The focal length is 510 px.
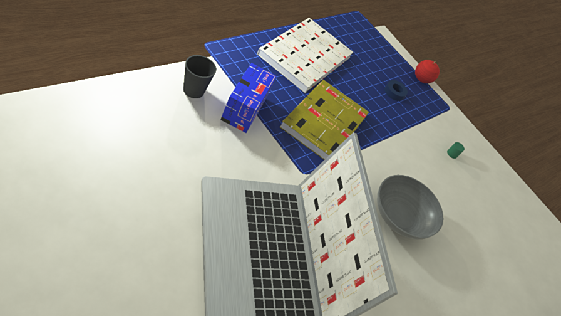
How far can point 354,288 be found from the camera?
2.812 feet

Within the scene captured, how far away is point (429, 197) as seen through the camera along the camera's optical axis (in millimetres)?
1165

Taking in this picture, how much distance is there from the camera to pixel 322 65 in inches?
52.95

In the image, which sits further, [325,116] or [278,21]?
[278,21]

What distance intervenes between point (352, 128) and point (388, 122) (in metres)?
0.146

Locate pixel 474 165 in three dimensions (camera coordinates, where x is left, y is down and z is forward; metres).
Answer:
(-0.511, 0.021, 1.346)

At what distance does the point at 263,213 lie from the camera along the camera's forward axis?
3.327 feet

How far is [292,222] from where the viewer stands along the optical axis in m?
1.025

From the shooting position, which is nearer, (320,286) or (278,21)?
(320,286)

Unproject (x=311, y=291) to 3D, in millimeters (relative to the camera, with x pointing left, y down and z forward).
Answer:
(-57, 247, 947)

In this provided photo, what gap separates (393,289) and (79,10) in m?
1.862

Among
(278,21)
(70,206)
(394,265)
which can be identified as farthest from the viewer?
(278,21)

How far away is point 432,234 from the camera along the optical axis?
1.084 metres

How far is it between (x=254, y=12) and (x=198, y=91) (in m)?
1.511

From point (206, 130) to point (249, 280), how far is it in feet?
1.163

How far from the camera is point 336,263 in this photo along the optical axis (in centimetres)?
91.4

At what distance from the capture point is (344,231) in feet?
3.007
